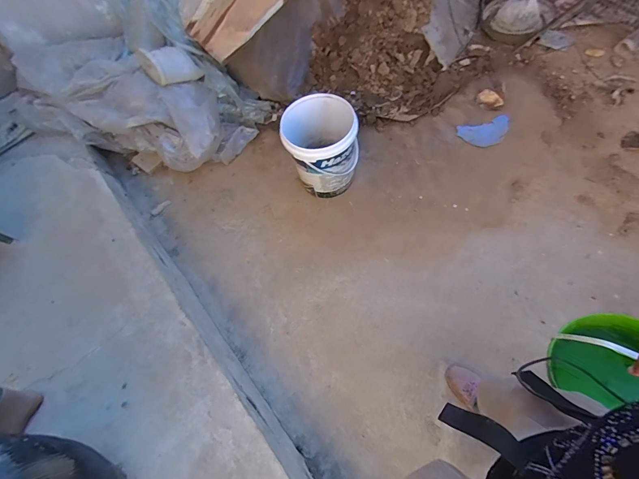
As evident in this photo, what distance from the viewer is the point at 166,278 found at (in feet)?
4.200

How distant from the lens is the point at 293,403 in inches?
47.54

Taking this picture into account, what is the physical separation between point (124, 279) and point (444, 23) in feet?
6.747

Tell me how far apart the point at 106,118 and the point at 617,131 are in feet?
7.921

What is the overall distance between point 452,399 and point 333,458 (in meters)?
0.460

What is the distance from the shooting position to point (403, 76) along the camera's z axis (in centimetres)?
175.4

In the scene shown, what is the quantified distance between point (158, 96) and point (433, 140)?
1412 mm

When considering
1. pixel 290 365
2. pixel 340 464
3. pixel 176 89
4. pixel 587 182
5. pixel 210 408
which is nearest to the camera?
pixel 210 408

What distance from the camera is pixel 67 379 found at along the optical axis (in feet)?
3.643

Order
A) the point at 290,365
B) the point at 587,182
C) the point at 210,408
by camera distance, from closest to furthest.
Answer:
the point at 210,408, the point at 290,365, the point at 587,182

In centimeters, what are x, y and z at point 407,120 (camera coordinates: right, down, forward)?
(46.5, -62.8, 171.4)

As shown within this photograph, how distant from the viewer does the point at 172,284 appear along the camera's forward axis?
128.1 cm

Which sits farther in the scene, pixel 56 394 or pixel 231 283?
pixel 231 283

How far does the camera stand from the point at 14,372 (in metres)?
1.166

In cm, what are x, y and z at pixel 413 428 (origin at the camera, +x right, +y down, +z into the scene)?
(32.5, 65.7, 112.8)

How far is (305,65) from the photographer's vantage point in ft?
6.037

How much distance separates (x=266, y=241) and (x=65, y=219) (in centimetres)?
85.0

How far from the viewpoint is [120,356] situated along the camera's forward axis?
1129 millimetres

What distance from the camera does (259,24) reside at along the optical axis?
139.1cm

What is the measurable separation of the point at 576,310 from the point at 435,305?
506 mm

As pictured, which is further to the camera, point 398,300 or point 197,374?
point 398,300

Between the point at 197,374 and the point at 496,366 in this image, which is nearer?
the point at 197,374

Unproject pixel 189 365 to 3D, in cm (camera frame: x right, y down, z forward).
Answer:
(-43.1, 41.9, 107.8)
